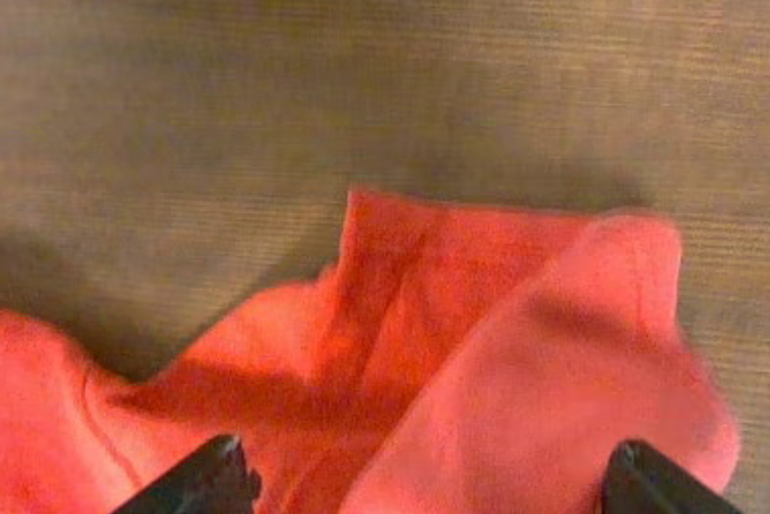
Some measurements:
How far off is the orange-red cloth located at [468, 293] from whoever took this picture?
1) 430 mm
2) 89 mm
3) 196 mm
3
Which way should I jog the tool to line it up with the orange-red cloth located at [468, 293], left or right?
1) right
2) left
1
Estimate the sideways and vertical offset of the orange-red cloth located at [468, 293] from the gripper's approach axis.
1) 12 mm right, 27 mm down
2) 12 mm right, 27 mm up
1
